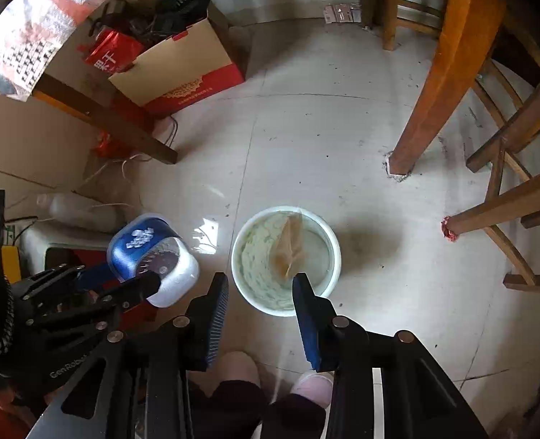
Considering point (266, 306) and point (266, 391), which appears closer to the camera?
point (266, 306)

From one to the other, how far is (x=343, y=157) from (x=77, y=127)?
40.52 inches

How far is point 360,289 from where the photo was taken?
46.3 cm

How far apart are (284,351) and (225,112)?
0.710 m

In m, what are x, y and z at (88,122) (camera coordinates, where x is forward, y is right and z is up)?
(0.359, -0.430, 0.240)

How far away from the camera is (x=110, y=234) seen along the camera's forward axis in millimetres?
642

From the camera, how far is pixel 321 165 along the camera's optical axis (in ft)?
1.754

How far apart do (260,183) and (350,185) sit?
0.228 m

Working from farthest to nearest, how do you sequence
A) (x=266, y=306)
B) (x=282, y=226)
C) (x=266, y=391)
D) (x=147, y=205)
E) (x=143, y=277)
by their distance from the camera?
1. (x=147, y=205)
2. (x=266, y=391)
3. (x=282, y=226)
4. (x=266, y=306)
5. (x=143, y=277)

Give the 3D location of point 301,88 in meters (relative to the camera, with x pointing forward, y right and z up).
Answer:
(0.585, 0.100, 0.396)

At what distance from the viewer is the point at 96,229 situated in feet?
1.898

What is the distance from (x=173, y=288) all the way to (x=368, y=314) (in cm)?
45.7

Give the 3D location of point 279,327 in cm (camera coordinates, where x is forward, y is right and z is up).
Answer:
(49.2, 2.7, -26.2)

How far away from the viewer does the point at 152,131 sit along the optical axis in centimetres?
71.5

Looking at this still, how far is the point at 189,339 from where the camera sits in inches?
2.72

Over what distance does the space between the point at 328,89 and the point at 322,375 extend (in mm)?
762

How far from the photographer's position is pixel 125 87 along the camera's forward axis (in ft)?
1.618

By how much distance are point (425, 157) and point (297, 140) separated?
1.158 feet

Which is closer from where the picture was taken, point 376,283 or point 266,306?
point 266,306

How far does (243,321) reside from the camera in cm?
51.7

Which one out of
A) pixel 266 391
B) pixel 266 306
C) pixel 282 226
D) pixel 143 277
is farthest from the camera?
pixel 266 391

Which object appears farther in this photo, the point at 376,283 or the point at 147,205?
the point at 147,205

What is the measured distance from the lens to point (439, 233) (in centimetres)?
42.9
